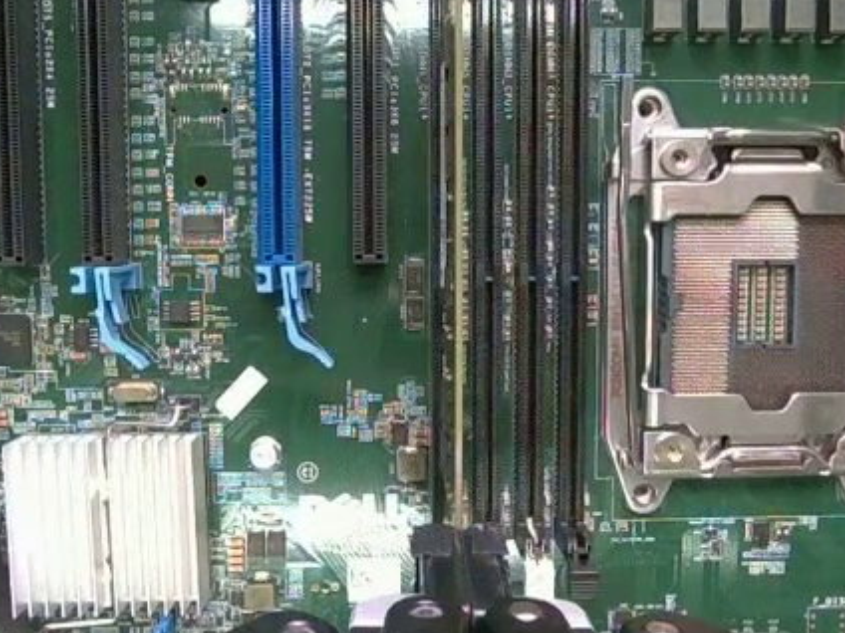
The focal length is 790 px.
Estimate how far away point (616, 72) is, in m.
0.187
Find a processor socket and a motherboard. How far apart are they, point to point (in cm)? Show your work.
Processor socket: pixel (764, 243), depth: about 18.8 cm
Motherboard: pixel (413, 164), depth: about 18.7 cm
Offset across the image: about 8.7 cm
Depth offset = 18.8 - 18.7 = 0.1 cm
Total distance = sqrt(offset across the image^2 + depth offset^2) = sqrt(8.7^2 + 0.1^2) = 8.7 cm
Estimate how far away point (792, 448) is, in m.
0.190
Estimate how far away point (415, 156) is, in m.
0.187
